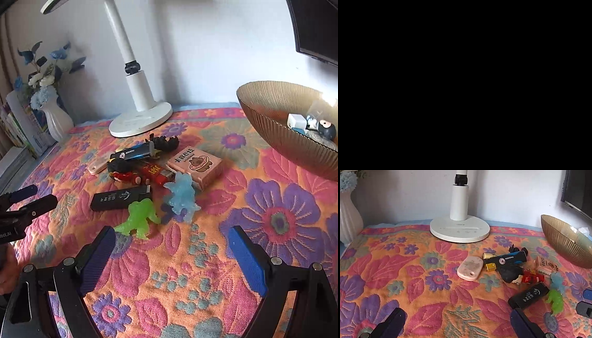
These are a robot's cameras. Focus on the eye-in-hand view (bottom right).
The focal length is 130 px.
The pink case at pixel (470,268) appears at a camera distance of 20 cm.
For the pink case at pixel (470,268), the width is 3 cm.
